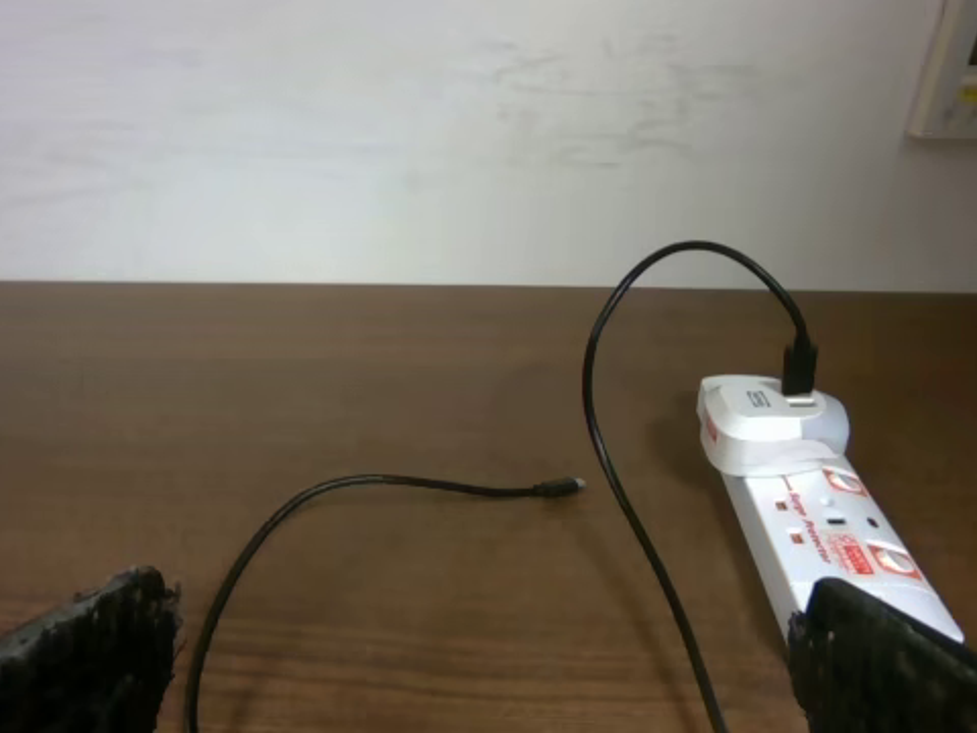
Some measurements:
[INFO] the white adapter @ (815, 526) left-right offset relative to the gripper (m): 0.152 to the right
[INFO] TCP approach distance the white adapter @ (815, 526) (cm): 18.0
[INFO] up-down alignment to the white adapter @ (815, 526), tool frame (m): 0.127 down
